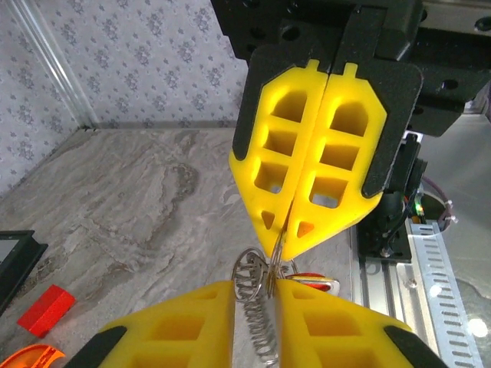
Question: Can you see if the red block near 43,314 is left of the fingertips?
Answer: Yes.

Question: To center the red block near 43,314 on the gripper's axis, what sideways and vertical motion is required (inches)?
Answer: 11.0 in left / 10.2 in down.

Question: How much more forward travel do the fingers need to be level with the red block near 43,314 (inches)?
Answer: 8.4 in.

